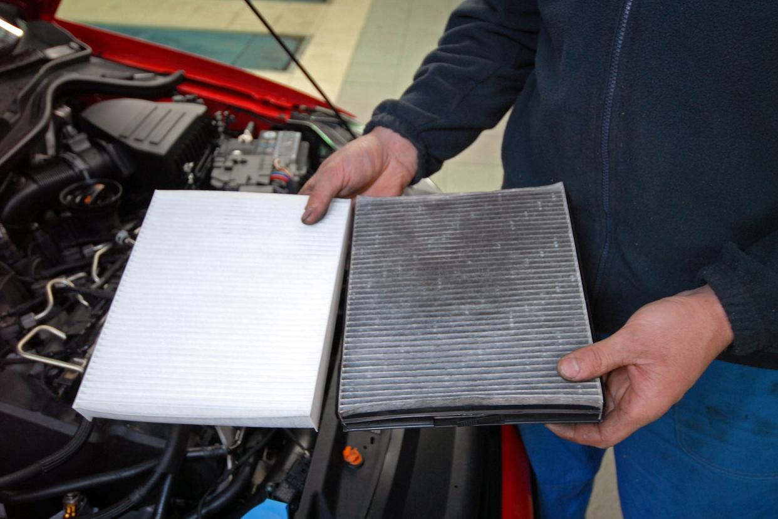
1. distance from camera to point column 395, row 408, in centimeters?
Roughly 56.3 centimeters.
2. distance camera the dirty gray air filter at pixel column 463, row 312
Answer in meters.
Estimated at 0.626 meters.
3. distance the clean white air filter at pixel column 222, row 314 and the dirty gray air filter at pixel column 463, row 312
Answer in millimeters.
240 millimeters or so.
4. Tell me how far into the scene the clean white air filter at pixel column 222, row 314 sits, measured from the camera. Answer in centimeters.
Maybe 64.6 centimeters.
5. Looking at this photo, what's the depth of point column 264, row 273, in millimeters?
Approximately 677 millimeters.
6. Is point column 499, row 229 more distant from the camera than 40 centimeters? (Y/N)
Y
